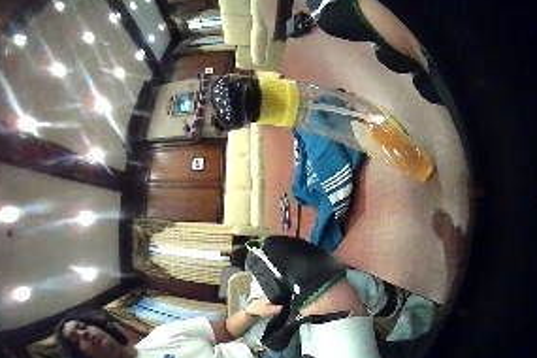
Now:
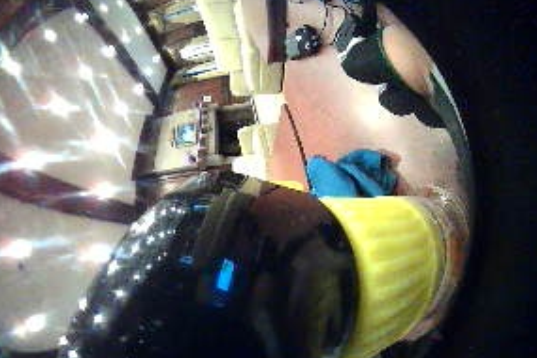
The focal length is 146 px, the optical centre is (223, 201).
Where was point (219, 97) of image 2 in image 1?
[222, 69]
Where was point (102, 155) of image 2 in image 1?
[98, 121]
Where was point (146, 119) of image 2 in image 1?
[144, 87]
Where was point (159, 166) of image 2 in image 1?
[153, 134]
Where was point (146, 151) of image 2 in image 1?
[141, 118]
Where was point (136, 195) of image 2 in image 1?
[128, 161]
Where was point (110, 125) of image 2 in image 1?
[108, 91]
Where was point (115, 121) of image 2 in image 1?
[114, 88]
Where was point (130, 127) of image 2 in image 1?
[128, 94]
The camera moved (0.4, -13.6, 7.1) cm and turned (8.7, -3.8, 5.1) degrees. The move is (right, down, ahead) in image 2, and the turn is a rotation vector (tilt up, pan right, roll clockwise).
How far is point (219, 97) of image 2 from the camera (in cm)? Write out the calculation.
In image 1: (222, 69)
Lens distortion: too large to triangulate
Estimated depth ≈ 395.3 cm
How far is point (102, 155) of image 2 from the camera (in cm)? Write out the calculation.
In image 1: (98, 121)
Lens distortion: too large to triangulate
Estimated depth ≈ 288.0 cm
